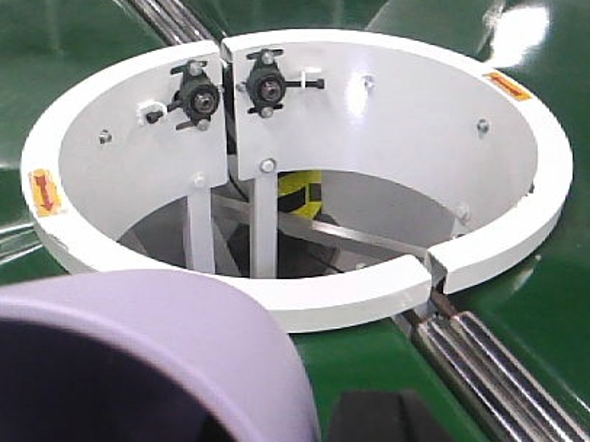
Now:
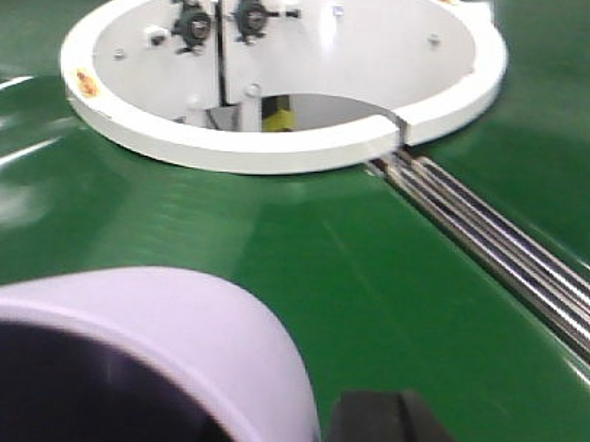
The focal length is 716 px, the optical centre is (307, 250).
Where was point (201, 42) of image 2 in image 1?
[206, 116]
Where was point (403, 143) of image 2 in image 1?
[438, 292]
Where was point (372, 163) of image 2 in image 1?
[400, 316]
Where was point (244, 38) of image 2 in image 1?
[258, 110]
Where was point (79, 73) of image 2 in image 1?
[38, 177]
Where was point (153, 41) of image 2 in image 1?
[147, 117]
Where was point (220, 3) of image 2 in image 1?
[230, 70]
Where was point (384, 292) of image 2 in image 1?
out of view
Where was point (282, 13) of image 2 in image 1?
[303, 83]
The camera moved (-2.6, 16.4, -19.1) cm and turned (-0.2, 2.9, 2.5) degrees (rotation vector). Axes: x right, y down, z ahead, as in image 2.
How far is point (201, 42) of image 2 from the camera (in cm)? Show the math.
In image 1: (206, 116)
Lens distortion: small
Corrected for the turn = (206, 116) rotated by (0.2, -2.9, -2.5) degrees = (163, 118)
Shift in y = 118 - 42 = 76 px
Pixels from centre = 118 - 250 = -132 px
Depth = (focal length * move down - pixels from centre * move ahead) / shift = (716 * 16.4 - (-132) * (-19.1)) / 76 = (11742.4 - 2521.2) / 76 = 9221.2 / 76 = 121.3 cm
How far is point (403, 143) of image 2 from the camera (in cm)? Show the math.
In image 1: (438, 292)
Lens distortion: small
Corrected for the turn = (438, 292) rotated by (0.2, -2.9, -2.5) degrees = (402, 284)
Shift in y = 284 - 143 = 141 px
Pixels from centre = 284 - 250 = 34 px
Depth = (focal length * move down - pixels from centre * move ahead) / shift = (716 * 16.4 - 34 * (-19.1)) / 141 = (11742.4 - (-649.4)) / 141 = 12391.8 / 141 = 87.9 cm
